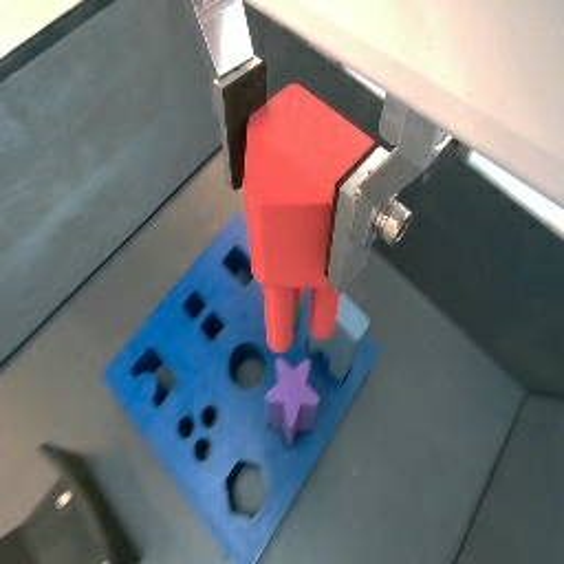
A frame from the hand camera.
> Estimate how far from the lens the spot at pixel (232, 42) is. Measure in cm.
12.6 cm
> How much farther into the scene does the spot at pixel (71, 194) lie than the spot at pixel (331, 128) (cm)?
33.8 cm
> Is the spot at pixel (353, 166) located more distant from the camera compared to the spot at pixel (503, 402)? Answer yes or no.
No
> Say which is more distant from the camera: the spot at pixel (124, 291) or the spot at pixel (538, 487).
The spot at pixel (124, 291)
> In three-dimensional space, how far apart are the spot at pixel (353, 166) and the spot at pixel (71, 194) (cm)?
47.0 cm
